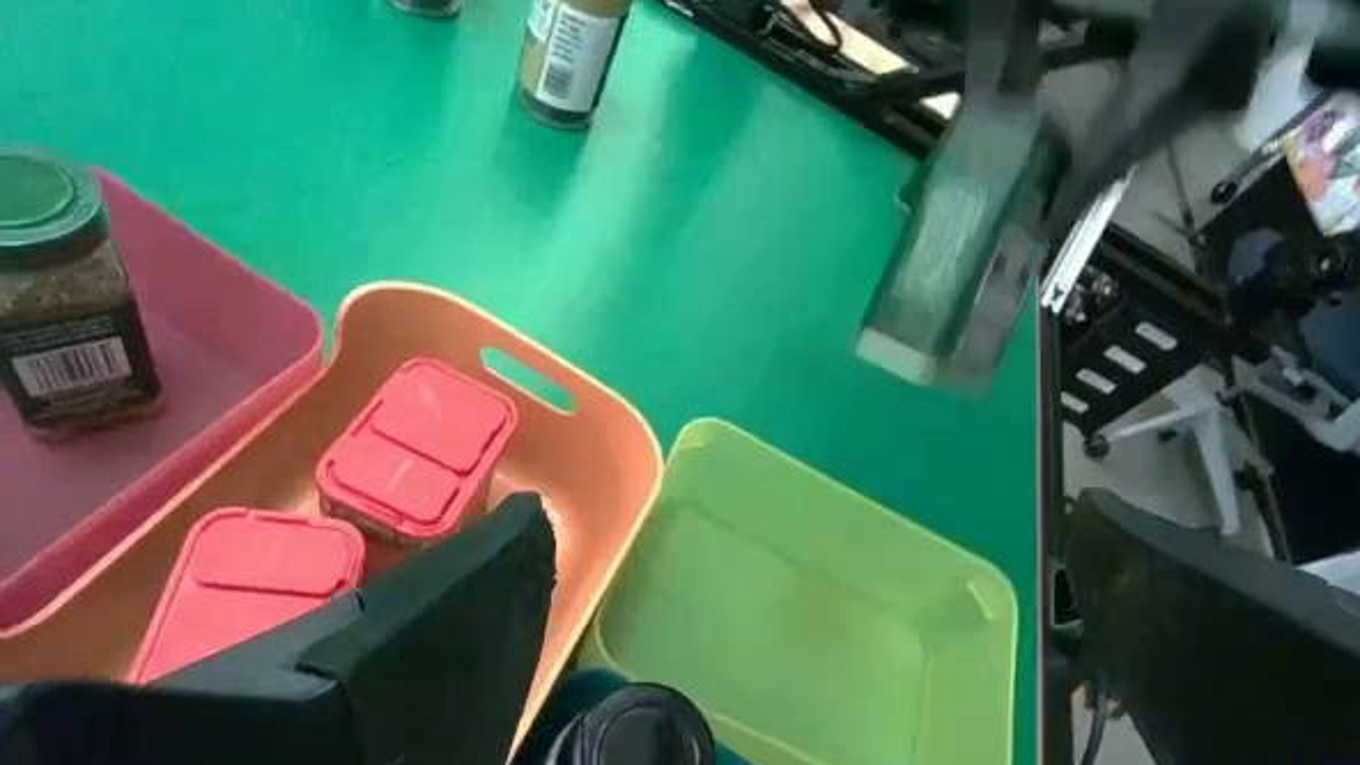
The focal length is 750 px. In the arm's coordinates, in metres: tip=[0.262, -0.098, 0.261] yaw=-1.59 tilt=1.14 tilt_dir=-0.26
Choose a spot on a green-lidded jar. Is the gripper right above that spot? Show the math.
Green-lidded jar: at (58, 292)
Going straight down, the gripper lands: below the image
Offset right in the image ≈ -0.176 m
Offset up in the image ≈ 0.124 m
Image right, in the arm's axes = (cos(yaw), sin(yaw)) = (cos(-1.59), sin(-1.59)) = (-0.019, -1.000)
Image up, in the arm's axes = (-sin(yaw), cos(yaw)) = (1.000, -0.019)
Move = offset right × image right + offset up × image up = -0.176 × (-0.019, -1.000) + 0.124 × (1.000, -0.019) = (0.127, 0.174) m
Goal = tip + move = (0.262, -0.098) + (0.127, 0.174) = (0.389, 0.076) m
Length of the move = √(0.127² + 0.174²) = 0.215 m
Lined up (within 0.02 m)? 0.215 ≥ 0.02, so no
